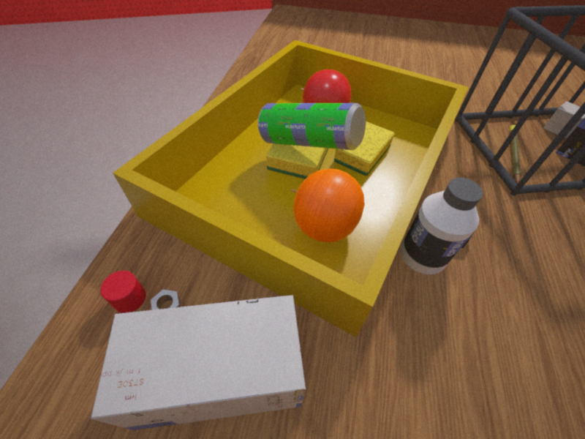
Now determine: the pen near (515, 157) or the bottle near (442, 227), which is farther from the camera?

The pen.

How far is the block near (562, 118) from the point at (415, 233)? No need to be exact.

About 40 centimetres.

How far from the bottle near (442, 227) is the pen near (515, 157)? No need to be exact.

About 28 centimetres.

